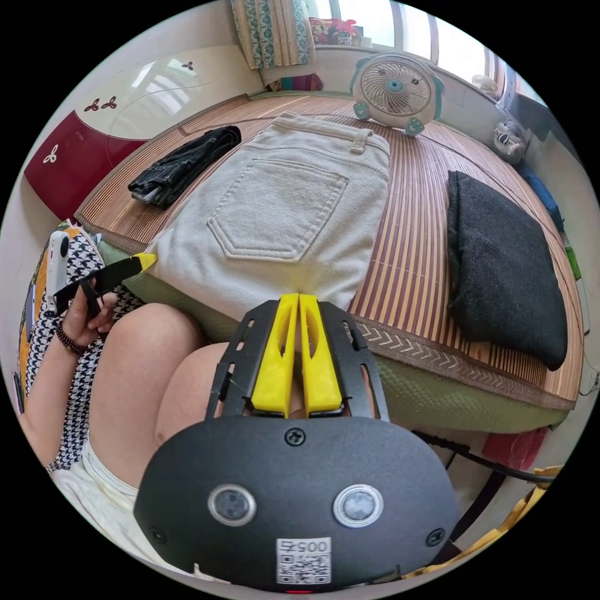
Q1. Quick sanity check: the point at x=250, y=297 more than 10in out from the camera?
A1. no

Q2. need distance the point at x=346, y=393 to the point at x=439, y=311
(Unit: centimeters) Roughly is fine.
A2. 18cm

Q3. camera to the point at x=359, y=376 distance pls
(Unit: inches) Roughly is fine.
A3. 3in

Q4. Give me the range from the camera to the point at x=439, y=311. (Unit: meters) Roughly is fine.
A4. 0.16m

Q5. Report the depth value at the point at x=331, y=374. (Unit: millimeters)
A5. 69mm

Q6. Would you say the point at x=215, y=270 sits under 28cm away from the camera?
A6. yes

